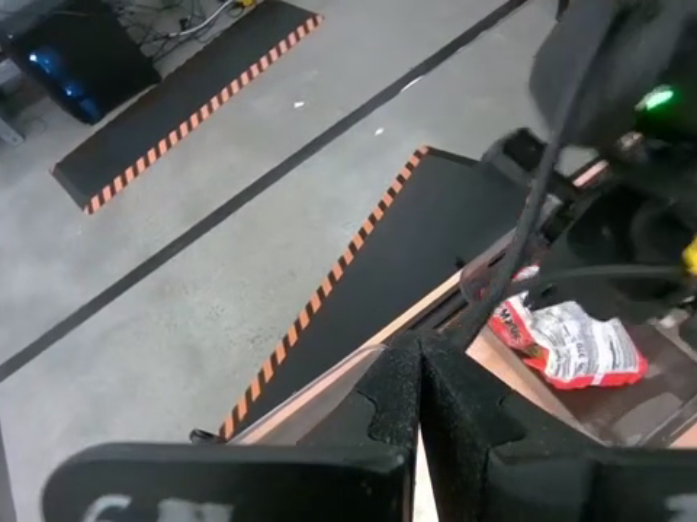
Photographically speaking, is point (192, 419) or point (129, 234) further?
point (129, 234)

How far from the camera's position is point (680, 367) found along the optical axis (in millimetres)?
387

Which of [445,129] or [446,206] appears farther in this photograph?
[445,129]

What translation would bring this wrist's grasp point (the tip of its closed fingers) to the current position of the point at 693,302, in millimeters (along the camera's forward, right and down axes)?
(150, 183, 4)

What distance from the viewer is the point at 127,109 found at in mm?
2402

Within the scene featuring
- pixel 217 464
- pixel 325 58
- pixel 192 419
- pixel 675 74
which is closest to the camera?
pixel 217 464

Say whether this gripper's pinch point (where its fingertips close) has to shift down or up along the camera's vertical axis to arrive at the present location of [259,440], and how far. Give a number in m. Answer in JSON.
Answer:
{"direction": "down", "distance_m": 0.149}

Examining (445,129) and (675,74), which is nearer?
(675,74)

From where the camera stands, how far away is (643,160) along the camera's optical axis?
221 mm

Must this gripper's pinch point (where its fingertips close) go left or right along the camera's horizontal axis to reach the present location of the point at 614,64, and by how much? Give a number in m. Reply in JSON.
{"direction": "right", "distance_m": 0.092}

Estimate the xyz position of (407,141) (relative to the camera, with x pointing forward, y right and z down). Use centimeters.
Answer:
(176.4, 22.2, -45.1)

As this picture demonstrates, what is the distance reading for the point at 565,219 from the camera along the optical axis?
0.893 feet

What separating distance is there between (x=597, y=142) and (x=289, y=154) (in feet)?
5.848

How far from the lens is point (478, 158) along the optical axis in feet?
5.338

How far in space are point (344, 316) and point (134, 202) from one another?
1136mm

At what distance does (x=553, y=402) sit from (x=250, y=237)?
144.7 cm

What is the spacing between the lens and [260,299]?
1572mm

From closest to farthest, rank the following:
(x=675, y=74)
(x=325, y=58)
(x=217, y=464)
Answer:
(x=217, y=464)
(x=675, y=74)
(x=325, y=58)

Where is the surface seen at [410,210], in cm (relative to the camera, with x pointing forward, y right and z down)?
(157.8, 20.9, -16.8)

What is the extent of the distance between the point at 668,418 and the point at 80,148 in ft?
8.536

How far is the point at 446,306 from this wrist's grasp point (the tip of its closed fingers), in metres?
0.370

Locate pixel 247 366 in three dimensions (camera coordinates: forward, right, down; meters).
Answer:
(1.452, -0.308, 0.323)

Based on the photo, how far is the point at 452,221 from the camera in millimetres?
1510

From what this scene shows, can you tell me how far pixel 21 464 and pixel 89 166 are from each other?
4.338ft

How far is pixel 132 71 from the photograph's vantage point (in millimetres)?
2388

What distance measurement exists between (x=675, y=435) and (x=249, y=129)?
1960 millimetres

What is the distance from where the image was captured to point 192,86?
2352 mm
